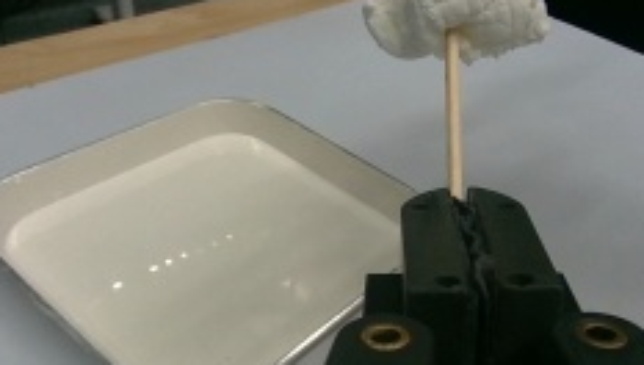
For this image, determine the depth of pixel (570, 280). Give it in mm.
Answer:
265 mm
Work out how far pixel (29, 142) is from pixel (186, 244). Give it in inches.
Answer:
4.5 in
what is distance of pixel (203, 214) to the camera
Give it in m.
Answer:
0.286 m
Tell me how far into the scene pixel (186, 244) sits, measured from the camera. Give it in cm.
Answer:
27.0 cm
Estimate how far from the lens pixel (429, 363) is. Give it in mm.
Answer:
65 mm
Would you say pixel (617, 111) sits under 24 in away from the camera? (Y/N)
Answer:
Y
